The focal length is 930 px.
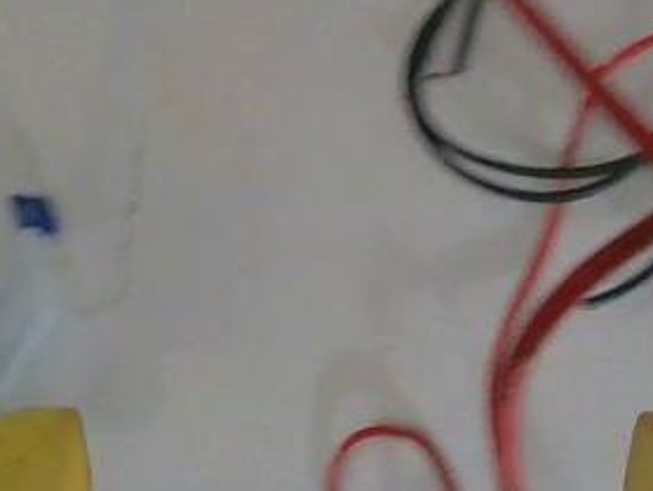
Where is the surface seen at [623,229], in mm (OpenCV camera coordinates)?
(80, -5, 249)

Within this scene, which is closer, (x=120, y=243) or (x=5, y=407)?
(x=120, y=243)

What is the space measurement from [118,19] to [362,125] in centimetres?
18.9

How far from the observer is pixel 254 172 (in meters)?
0.364

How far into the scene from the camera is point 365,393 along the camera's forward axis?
1.018 ft

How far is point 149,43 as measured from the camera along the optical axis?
0.430 metres

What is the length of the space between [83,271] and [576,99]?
267 mm

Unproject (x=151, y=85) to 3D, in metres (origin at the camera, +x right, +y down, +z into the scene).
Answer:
(-0.081, -0.074, 0.425)

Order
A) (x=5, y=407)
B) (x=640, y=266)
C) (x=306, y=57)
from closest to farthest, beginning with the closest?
(x=640, y=266)
(x=306, y=57)
(x=5, y=407)

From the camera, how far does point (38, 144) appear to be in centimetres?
49.5

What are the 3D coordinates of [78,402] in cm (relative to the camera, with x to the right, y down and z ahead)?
(-11.3, 7.1, 43.4)

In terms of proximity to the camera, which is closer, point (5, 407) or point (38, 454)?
point (38, 454)

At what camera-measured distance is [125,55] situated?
445 millimetres

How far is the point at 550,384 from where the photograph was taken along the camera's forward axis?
262mm

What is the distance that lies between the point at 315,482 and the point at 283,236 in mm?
88

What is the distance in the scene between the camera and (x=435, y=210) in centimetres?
29.7

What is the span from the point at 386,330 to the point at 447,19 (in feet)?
0.342

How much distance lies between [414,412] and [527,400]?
0.136 feet

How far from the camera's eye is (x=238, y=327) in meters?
0.360

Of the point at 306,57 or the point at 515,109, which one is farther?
the point at 306,57

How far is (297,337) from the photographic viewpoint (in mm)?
336

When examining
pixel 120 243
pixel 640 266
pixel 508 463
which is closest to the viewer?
pixel 640 266

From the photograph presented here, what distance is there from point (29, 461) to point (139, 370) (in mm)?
325
